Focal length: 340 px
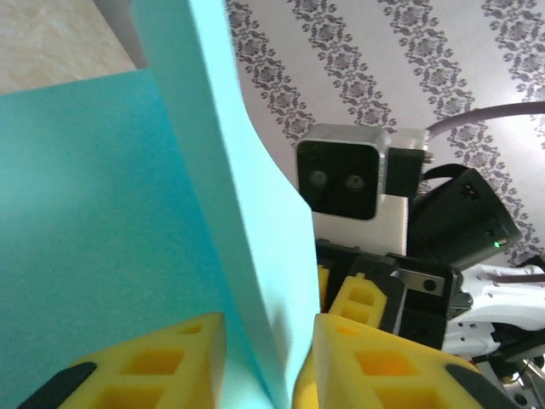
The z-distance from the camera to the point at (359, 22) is 597 mm.
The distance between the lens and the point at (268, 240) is 86 mm.
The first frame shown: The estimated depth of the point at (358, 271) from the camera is 156 mm.
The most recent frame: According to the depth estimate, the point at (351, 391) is 58 mm from the camera.
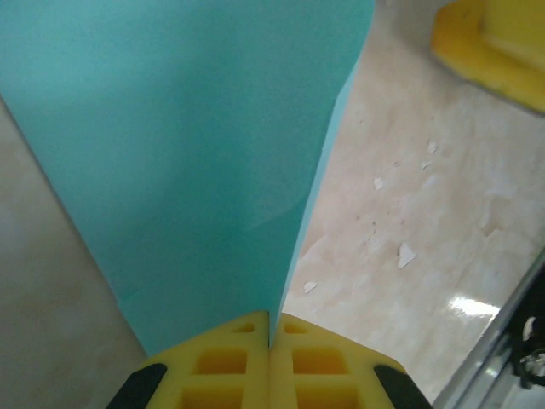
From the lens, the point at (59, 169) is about 76 mm away.
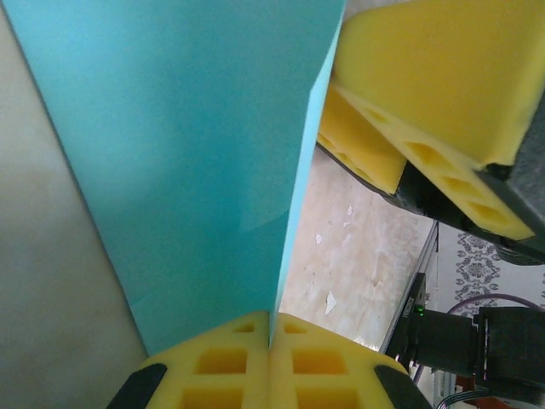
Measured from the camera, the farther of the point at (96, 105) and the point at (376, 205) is the point at (376, 205).
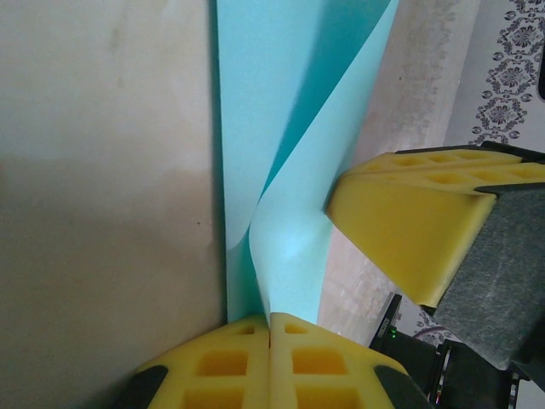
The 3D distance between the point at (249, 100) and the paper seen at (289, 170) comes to 24 mm.
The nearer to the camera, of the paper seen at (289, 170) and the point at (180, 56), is the point at (180, 56).
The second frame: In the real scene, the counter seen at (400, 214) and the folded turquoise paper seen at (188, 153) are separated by 109 mm, point to point.
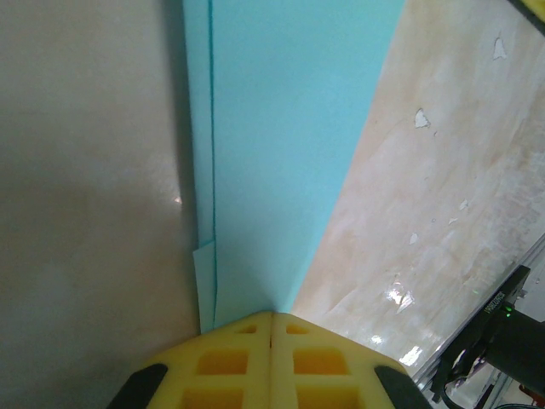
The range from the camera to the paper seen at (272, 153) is 71 mm.
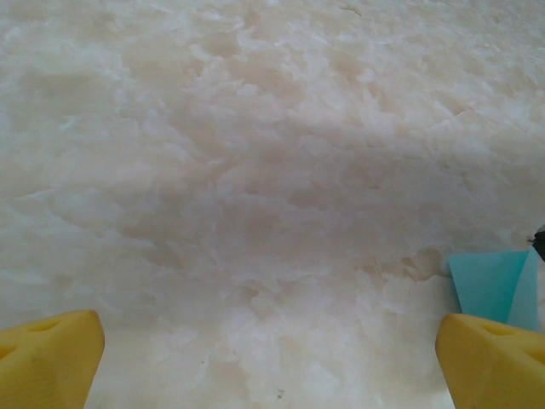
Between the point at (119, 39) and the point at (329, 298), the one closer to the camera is the point at (329, 298).
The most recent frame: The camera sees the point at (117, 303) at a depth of 215 mm.
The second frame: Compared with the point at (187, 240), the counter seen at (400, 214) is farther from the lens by 63 mm.
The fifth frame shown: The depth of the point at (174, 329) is 73 mm.
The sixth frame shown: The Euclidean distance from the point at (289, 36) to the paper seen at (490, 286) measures 305 mm.
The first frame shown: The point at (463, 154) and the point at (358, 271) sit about 564 mm from each other.
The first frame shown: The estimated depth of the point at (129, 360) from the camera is 67 mm.
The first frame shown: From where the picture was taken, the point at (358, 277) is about 152 mm away.
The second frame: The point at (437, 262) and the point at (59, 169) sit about 182 mm from each other.
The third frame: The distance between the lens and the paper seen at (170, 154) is 67 mm.
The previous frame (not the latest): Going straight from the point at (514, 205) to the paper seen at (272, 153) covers 251 mm.
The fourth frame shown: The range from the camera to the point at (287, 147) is 82 mm.
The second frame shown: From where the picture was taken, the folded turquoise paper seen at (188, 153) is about 93 mm away.
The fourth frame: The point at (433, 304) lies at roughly 88 mm from the camera.
